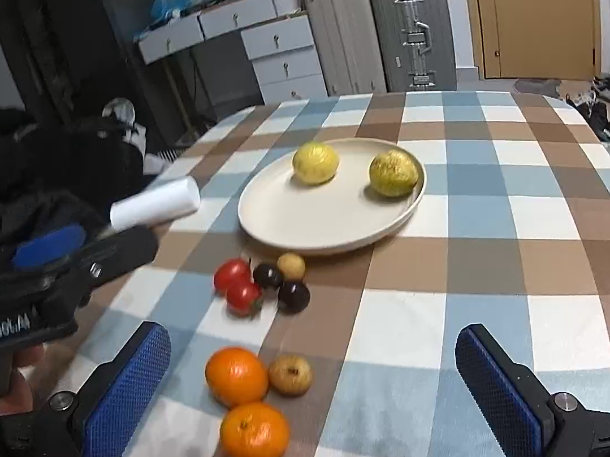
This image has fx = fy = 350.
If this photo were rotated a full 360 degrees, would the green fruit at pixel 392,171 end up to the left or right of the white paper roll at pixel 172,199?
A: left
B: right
B: right
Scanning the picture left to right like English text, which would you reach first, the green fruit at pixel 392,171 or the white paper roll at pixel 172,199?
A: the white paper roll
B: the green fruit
A: the white paper roll
